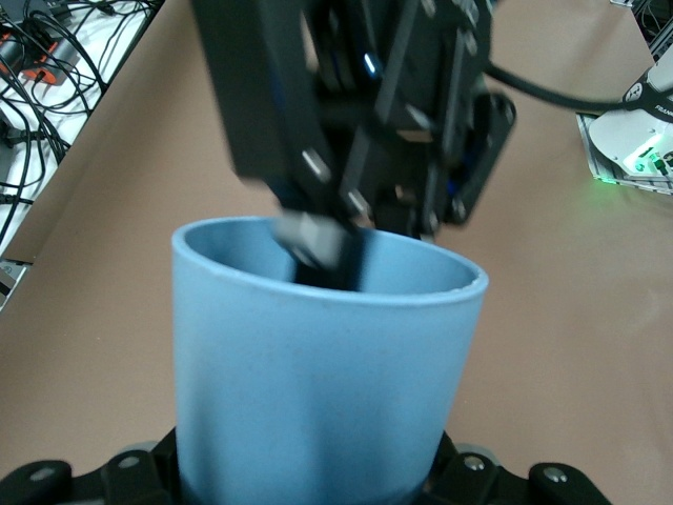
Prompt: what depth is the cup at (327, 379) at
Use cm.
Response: About 8.2 centimeters

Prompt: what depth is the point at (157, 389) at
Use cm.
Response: About 48.6 centimeters

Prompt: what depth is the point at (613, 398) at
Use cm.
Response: About 56.9 centimeters

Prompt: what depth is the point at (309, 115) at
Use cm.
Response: About 11.8 centimeters

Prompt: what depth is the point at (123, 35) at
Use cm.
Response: About 80.1 centimeters

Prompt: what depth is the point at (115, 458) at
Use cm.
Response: About 10.9 centimeters

